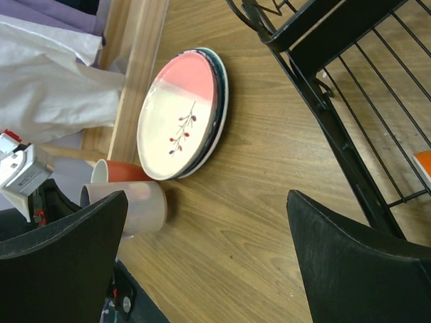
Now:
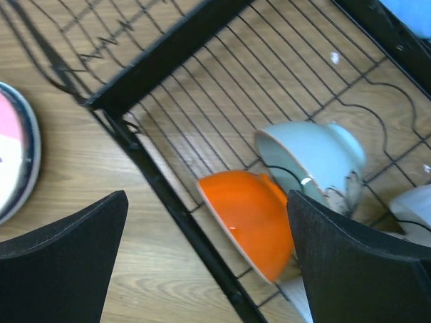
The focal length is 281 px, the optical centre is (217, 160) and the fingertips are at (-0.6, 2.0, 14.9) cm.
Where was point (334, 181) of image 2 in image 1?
out of view
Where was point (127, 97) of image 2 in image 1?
[324, 47]
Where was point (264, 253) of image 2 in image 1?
out of view
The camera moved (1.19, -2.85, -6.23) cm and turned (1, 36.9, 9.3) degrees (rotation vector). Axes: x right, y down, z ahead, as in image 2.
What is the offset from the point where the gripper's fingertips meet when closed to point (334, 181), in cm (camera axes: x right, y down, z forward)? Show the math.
Match in image 1: out of view, so can't triangulate
Depth ≈ 20.6 cm
Right of the camera = (x − centre x) × depth / focal length = (334 − 217) × 20.6 / 281 = 8.6 cm
Down from the camera = (y − centre y) × depth / focal length = (181 − 160) × 20.6 / 281 = 1.5 cm
From the fingertips = (right, down, depth) − fingertips = (8.6, 1.5, 20.6) − (-0.6, 2.0, 14.9) = (9.2, -0.5, 5.7) cm
Between the fingers? no
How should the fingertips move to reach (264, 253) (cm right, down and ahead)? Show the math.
Match in image 1: out of view, so can't triangulate
Depth ≈ 21.8 cm
Right of the camera = (x − centre x) × depth / focal length = (264 − 217) × 21.8 / 281 = 3.6 cm
Down from the camera = (y − centre y) × depth / focal length = (253 − 160) × 21.8 / 281 = 7.2 cm
From the fingertips = (right, down, depth) − fingertips = (3.6, 7.2, 21.8) − (-0.6, 2.0, 14.9) = (4.2, 5.2, 6.9) cm
Between the fingers? no
